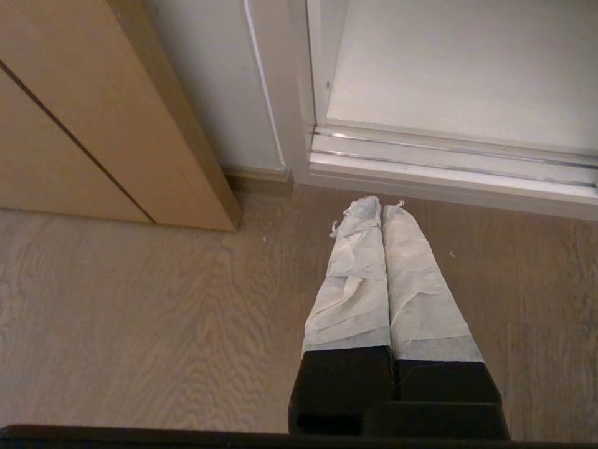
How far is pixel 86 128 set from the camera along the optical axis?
1.759 ft

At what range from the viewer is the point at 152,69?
436 millimetres

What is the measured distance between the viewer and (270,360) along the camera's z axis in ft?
2.311

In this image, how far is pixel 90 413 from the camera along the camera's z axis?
2.302 feet

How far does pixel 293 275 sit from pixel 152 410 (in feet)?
1.064

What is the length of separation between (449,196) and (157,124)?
1.823ft

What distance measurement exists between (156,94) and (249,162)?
325 mm

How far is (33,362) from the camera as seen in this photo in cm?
74.7

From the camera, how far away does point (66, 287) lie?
797 millimetres

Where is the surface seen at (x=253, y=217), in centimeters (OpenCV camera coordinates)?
(-8.7, -1.4, 82.2)

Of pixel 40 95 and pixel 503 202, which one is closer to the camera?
pixel 40 95

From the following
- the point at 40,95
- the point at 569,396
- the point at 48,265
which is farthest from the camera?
the point at 48,265

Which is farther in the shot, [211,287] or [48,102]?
[211,287]

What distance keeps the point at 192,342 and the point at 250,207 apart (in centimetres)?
27.8

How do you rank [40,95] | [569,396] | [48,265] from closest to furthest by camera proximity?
[40,95] → [569,396] → [48,265]

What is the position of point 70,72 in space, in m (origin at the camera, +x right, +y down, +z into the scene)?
(-0.236, -0.158, 0.444)

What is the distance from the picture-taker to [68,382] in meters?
0.726

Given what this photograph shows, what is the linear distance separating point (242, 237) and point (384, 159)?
0.317 metres

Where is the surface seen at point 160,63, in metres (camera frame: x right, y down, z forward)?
(-0.147, -0.173, 0.451)

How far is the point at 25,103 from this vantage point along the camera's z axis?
50.8cm

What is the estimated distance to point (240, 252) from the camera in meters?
0.793

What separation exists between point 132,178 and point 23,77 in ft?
0.672
